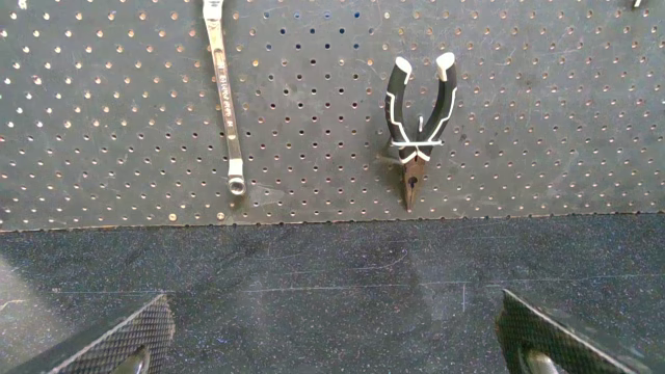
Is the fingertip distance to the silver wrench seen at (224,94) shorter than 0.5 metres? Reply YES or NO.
YES.
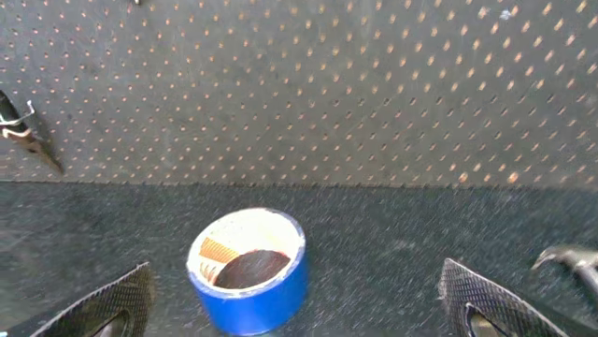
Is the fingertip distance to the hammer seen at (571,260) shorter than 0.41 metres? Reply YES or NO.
YES.
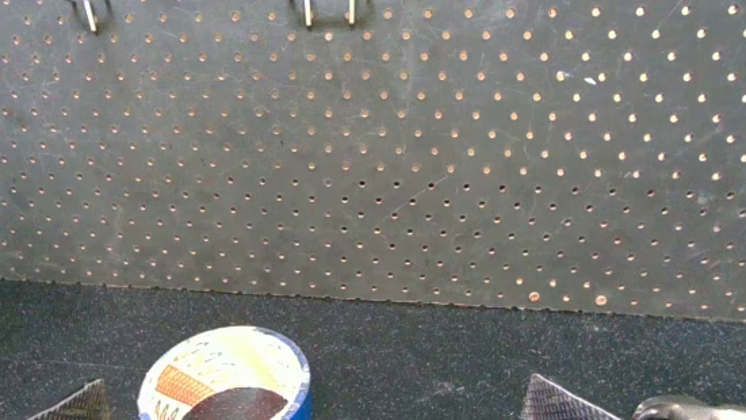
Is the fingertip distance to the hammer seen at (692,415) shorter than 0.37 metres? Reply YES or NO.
YES.
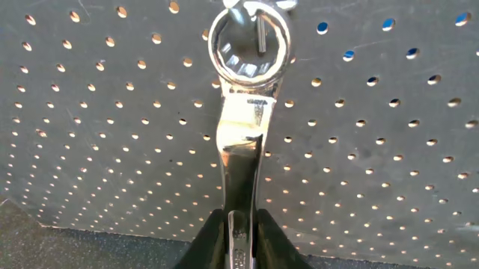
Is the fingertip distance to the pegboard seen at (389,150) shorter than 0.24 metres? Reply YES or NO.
YES.
